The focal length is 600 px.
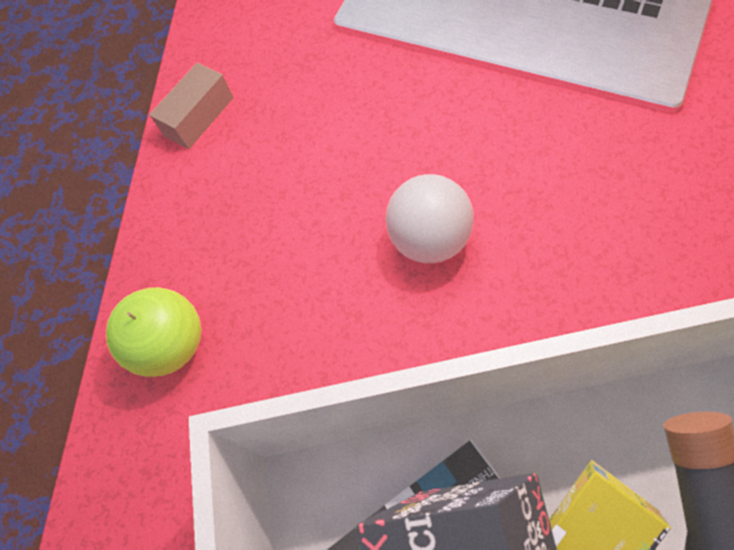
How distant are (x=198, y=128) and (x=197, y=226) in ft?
0.340

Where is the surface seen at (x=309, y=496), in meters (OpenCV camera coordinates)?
(-0.042, 0.162, 0.440)

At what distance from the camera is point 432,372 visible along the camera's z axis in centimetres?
34.6

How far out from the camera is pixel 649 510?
297 millimetres

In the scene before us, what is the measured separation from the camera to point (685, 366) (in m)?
0.441

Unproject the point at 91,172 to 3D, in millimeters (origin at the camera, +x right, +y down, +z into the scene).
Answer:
(-727, -271, 1613)

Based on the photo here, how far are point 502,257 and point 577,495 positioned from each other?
235mm

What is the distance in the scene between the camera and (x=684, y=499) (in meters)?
0.280

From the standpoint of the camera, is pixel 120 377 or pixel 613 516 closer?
pixel 613 516

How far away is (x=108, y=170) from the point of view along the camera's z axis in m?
1.609

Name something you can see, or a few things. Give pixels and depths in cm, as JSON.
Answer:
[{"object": "ball", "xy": [429, 218], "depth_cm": 44.8}, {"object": "block", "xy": [192, 105], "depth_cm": 56.8}]

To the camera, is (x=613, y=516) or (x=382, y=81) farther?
(x=382, y=81)

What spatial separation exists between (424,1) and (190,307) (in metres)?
0.391

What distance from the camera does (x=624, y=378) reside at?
17.39 inches

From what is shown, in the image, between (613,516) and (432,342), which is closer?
(613,516)

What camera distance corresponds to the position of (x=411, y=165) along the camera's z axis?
54.9cm

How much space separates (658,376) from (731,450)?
18.1 centimetres

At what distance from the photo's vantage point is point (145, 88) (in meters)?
1.711
